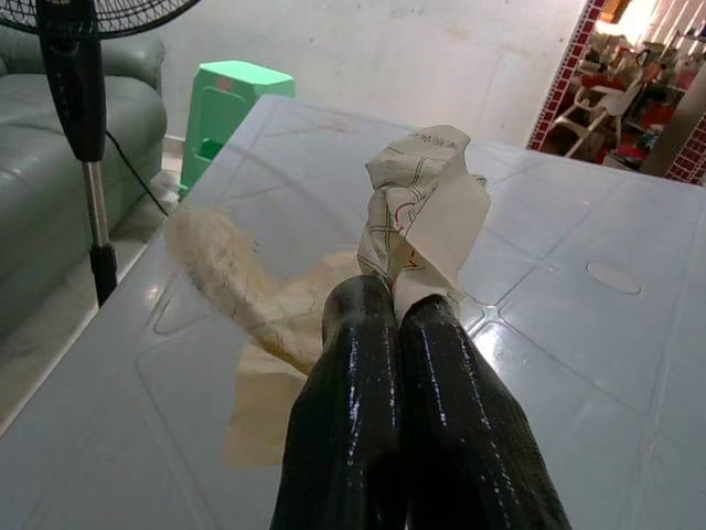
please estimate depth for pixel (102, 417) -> around 19.0cm
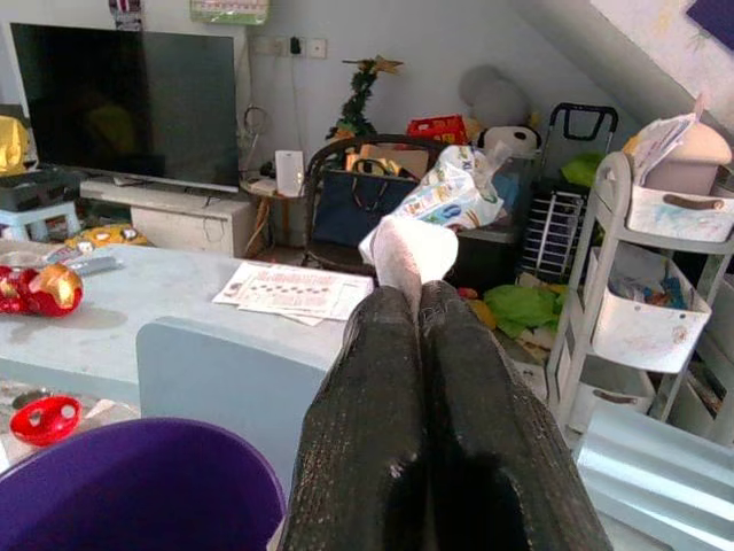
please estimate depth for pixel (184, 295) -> around 103.4cm
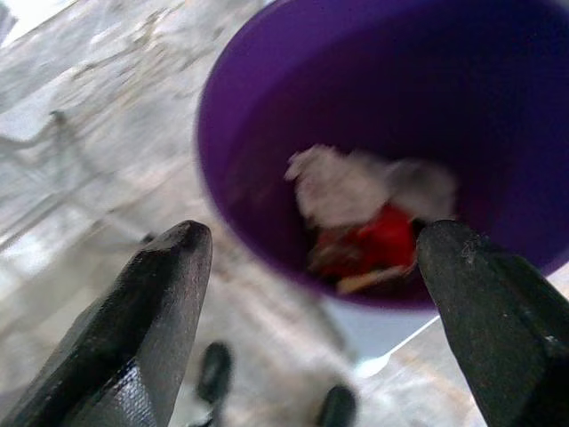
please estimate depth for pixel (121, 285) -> around 6.8cm
